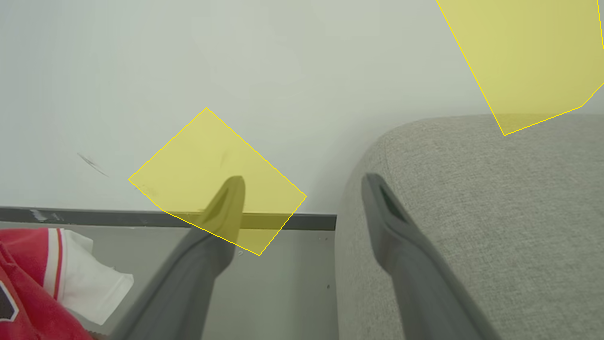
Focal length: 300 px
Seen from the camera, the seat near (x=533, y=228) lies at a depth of 0.182 m.
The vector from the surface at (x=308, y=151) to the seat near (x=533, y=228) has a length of 0.337 m.
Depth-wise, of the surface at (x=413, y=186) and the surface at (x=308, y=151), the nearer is the surface at (x=413, y=186).
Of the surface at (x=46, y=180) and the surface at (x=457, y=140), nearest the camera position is the surface at (x=457, y=140).
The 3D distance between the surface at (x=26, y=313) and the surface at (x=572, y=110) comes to 0.648 m.
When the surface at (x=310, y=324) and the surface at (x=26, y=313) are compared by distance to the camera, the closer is the surface at (x=26, y=313).
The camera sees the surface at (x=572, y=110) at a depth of 0.417 m.
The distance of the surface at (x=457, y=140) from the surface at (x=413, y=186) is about 0.068 m.
